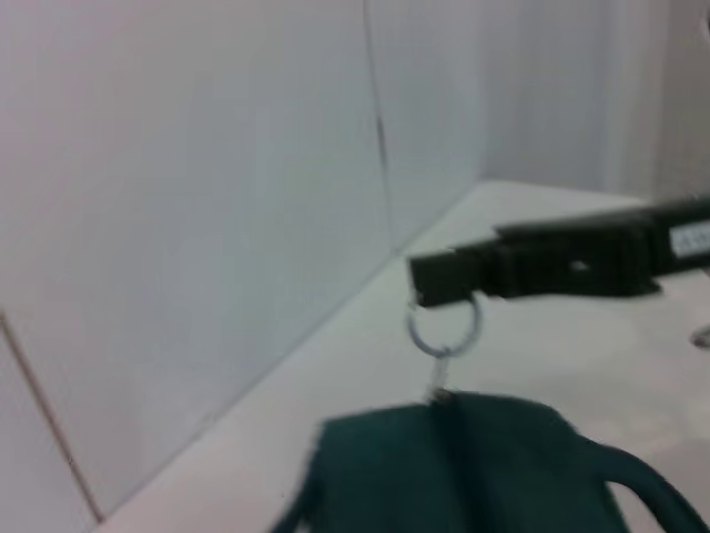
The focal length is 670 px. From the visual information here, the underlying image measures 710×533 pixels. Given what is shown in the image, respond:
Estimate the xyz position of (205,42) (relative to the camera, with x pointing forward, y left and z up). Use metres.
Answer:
(0.452, 0.095, 0.151)

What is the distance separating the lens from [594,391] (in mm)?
520

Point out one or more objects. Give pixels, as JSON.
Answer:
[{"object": "bag", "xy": [477, 466]}]

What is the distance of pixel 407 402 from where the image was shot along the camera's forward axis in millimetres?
533

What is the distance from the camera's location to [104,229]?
0.42 metres

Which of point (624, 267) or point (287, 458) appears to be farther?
point (287, 458)

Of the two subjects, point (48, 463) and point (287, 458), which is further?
point (287, 458)

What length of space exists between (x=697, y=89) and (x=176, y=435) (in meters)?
1.45

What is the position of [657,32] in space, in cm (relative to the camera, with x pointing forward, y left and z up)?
(142.4, -64.5, 49.5)

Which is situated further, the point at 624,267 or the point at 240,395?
the point at 240,395

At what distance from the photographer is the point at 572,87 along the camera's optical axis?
1.07 metres

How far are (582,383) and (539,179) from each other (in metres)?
0.56

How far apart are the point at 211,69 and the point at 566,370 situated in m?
0.35

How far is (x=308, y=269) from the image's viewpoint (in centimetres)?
60.1

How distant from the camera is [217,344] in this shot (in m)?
0.53

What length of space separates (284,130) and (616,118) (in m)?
0.97

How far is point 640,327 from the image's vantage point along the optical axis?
57.9 cm

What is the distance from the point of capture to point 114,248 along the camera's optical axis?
42.7 centimetres
